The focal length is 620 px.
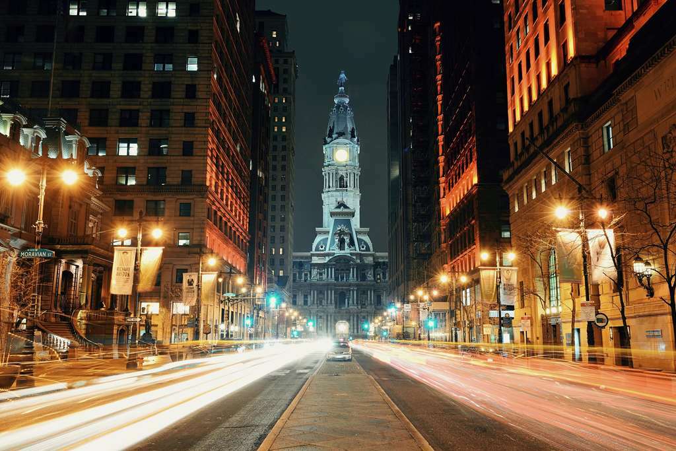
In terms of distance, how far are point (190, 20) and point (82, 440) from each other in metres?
71.8

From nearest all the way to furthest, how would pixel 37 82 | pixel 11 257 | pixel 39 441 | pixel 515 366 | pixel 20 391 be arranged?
1. pixel 39 441
2. pixel 20 391
3. pixel 515 366
4. pixel 11 257
5. pixel 37 82

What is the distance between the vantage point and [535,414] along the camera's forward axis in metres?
15.6

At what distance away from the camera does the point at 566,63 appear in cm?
4822

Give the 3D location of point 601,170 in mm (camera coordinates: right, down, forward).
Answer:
(18009, -3741, 42188)

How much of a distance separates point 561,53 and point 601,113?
977 cm

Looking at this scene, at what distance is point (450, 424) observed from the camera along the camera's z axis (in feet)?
46.9

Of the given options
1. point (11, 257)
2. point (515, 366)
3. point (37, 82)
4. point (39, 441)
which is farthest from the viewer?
point (37, 82)

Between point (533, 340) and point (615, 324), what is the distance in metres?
16.8

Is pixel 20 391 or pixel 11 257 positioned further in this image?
pixel 11 257

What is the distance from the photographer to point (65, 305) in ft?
163

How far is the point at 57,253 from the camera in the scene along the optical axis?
4991cm

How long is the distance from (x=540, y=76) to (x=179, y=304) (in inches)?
1479

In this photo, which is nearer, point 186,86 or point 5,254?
point 5,254

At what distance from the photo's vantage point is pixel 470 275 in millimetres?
77375

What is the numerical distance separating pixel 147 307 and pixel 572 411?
6144 cm

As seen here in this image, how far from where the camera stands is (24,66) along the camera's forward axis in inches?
2820

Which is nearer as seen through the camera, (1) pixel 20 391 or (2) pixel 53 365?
(1) pixel 20 391

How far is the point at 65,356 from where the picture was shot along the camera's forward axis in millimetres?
35469

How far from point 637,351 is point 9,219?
4184 centimetres

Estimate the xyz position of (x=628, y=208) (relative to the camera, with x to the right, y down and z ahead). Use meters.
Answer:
(17.62, -1.04, 37.44)

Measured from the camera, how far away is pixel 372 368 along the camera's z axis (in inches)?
1517

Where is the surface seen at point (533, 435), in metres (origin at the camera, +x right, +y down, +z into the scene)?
(4.00, 4.29, 12.62)
